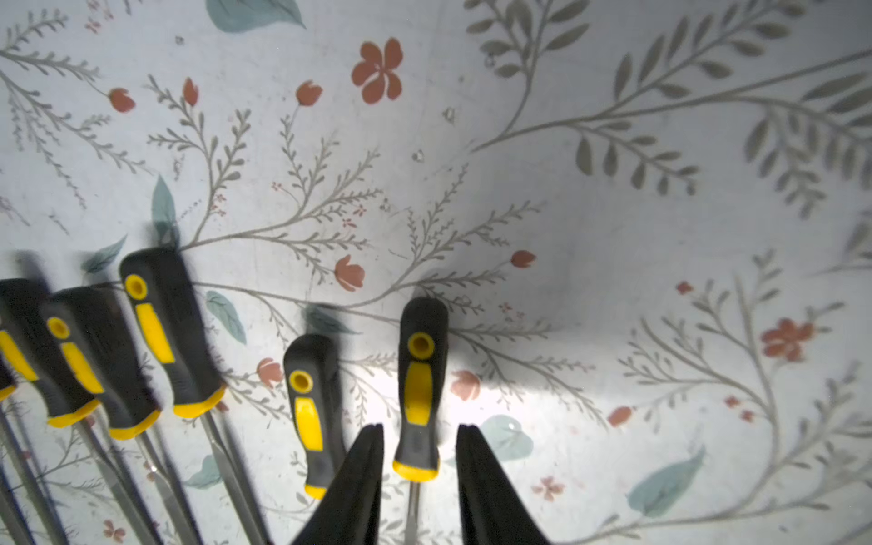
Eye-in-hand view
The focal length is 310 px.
How far into the scene is the black-and-yellow-handled steel file @ column 156, row 279, counting from the camera, in inches? Round it. Leave out the unit. 4
